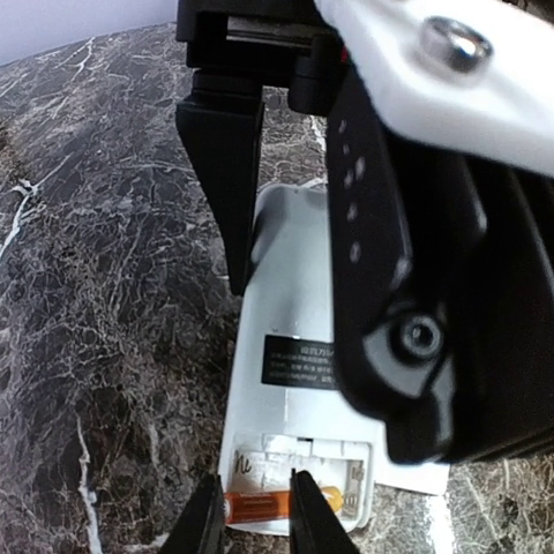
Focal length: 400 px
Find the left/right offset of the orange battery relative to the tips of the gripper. 4 mm to the left
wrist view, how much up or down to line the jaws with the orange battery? 17 mm down
